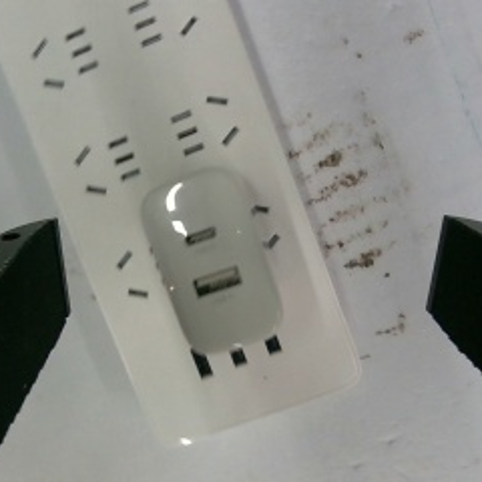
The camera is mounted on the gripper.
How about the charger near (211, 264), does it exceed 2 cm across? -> Yes
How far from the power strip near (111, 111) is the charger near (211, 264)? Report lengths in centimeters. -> 6.7 cm
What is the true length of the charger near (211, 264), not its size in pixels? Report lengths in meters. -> 0.067 m
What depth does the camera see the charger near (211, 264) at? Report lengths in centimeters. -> 16.4 cm
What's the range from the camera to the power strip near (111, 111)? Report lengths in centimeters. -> 16.0 cm
